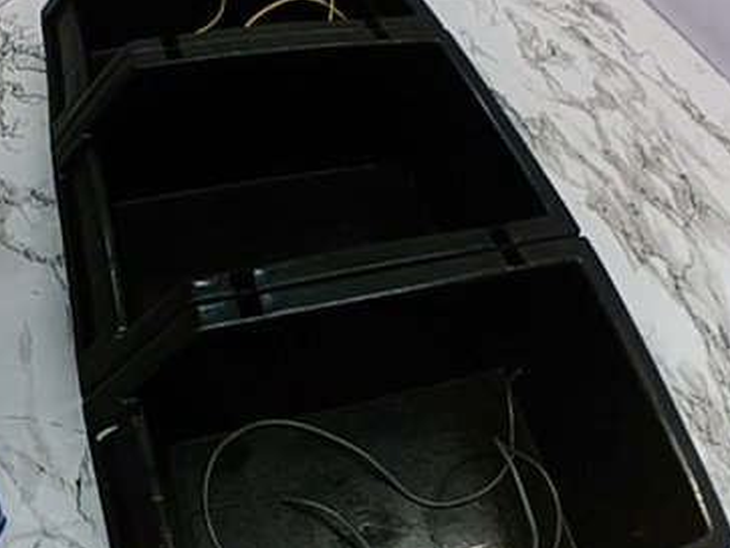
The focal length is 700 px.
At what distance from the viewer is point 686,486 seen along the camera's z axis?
0.639 ft

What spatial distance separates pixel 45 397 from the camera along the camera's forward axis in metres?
0.248

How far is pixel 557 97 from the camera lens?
42.4 centimetres

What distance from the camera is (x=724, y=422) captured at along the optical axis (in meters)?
0.307

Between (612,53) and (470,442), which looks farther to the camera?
(612,53)

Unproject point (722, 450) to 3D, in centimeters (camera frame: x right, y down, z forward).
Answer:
(17.4, 8.0, 29.8)

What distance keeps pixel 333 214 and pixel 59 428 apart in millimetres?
157

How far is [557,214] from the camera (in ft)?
0.805

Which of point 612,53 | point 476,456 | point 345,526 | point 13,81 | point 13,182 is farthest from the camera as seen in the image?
point 612,53

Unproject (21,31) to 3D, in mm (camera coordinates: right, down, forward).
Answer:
(-206, -153, 373)

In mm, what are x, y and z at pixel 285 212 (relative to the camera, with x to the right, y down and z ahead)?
(-37, -29, 321)

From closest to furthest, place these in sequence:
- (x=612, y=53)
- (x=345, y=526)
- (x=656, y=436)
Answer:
(x=656, y=436) → (x=345, y=526) → (x=612, y=53)

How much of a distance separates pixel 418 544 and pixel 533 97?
0.284 meters

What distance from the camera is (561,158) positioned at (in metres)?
0.390

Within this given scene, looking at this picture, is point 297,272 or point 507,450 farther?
point 507,450

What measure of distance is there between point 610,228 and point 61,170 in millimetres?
276

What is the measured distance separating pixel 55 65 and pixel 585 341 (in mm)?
272

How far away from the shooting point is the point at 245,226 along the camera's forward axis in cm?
31.2

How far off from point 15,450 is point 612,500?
22.1cm

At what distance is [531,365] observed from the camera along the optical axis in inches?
10.66

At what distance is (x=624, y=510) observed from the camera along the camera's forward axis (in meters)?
0.223

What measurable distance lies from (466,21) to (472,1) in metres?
0.031

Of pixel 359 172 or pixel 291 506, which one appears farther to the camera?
pixel 359 172
